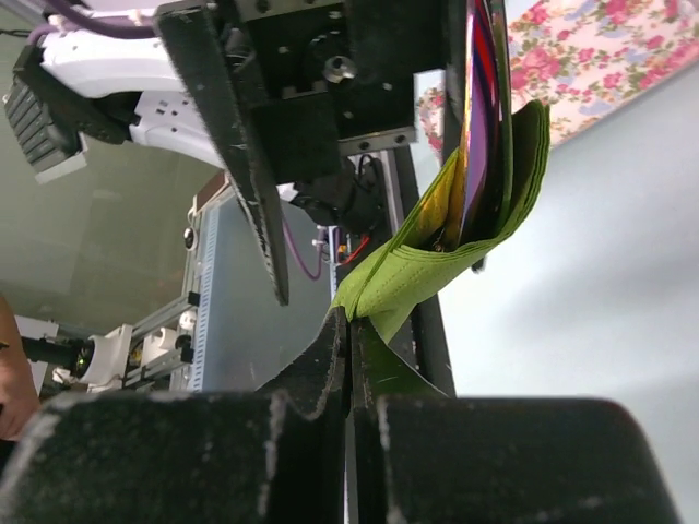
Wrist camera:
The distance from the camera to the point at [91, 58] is 13.7 inches.
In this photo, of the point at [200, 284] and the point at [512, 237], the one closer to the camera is the point at [512, 237].
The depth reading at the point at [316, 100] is 8.0 inches.
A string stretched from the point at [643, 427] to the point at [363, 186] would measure 17.8 inches.
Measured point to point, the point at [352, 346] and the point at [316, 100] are 5.4 inches apart.
